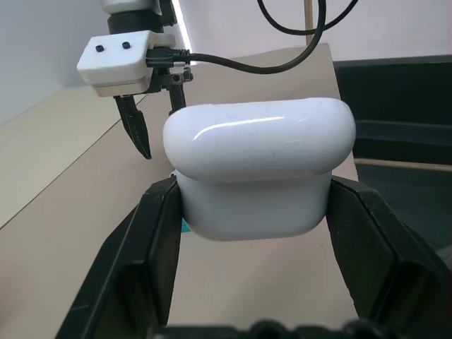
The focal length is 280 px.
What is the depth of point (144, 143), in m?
0.289
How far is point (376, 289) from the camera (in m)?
0.064
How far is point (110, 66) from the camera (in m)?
0.175
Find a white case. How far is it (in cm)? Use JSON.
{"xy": [259, 165], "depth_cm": 7.1}
